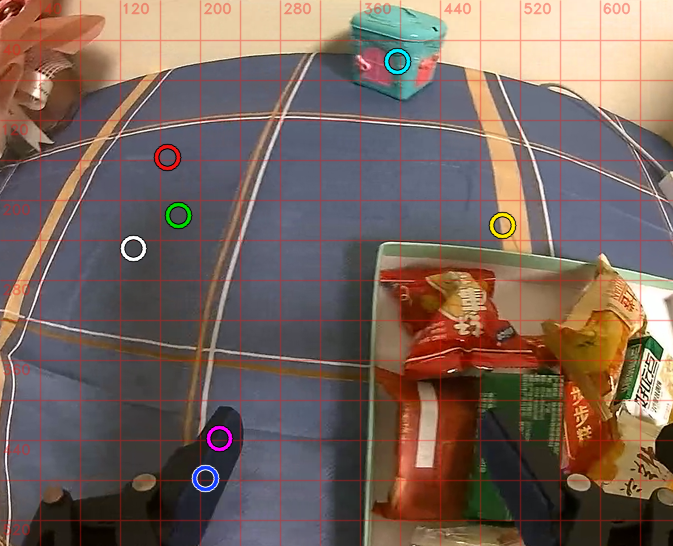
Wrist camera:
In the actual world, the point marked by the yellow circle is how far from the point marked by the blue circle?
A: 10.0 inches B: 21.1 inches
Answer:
A
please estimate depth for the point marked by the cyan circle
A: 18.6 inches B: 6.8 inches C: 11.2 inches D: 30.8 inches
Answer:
C
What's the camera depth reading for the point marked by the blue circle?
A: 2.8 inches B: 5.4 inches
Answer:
A
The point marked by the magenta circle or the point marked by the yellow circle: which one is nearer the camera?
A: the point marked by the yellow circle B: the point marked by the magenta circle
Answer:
B
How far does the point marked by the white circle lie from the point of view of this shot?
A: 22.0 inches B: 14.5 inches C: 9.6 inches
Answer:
C
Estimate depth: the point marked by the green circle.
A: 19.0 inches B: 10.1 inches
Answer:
B
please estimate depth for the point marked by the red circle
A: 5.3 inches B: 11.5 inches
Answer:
B
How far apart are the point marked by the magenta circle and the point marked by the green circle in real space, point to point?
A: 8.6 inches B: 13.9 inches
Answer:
A
